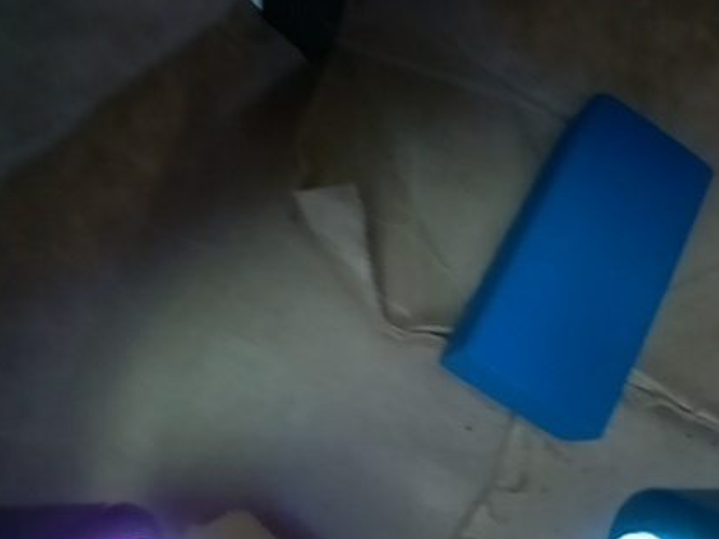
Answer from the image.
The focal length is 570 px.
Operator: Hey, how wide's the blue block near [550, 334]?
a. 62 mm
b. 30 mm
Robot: b. 30 mm
